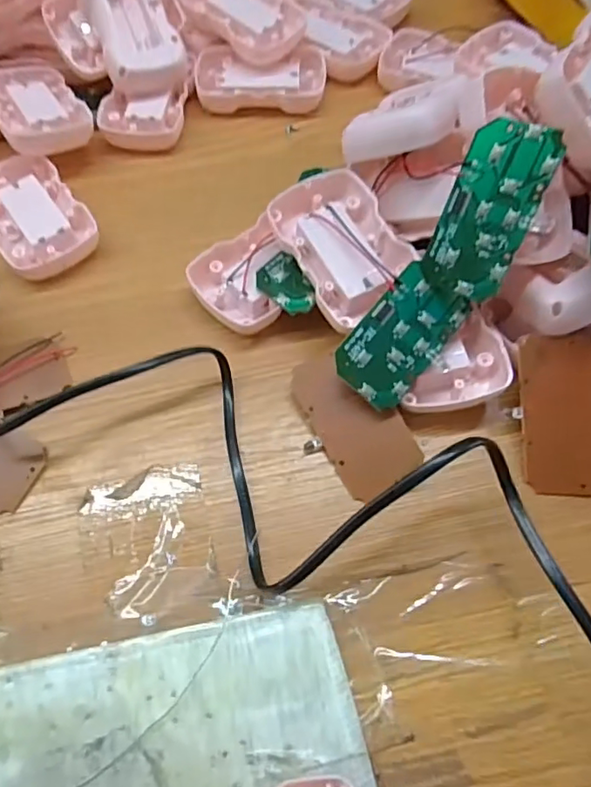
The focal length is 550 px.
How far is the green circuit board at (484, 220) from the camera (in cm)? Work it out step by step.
Opposite edges: (530, 123), (448, 292)
Physical span: about 8.3 cm
Apparent span = sqrt((530 - 448)^2 + (292 - 123)^2) = 188 px
Depth = focal length * physical span / apparent span = 550 * 8.3 / 188 = 24.3 cm
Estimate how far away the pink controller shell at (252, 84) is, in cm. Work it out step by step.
Opposite edges: (193, 79), (326, 79)
Physical span: about 9.2 cm
Apparent span = 326 - 193 = 133 px
Depth = focal length * physical span / apparent span = 550 * 9.2 / 133 = 38.0 cm
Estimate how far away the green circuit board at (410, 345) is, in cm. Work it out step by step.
Opposite edges: (444, 291), (356, 393)
Physical span: about 6.3 cm
Apparent span = sqrt((444 - 356)^2 + (393 - 291)^2) = 135 px
Depth = focal length * physical span / apparent span = 550 * 6.3 / 135 = 25.7 cm
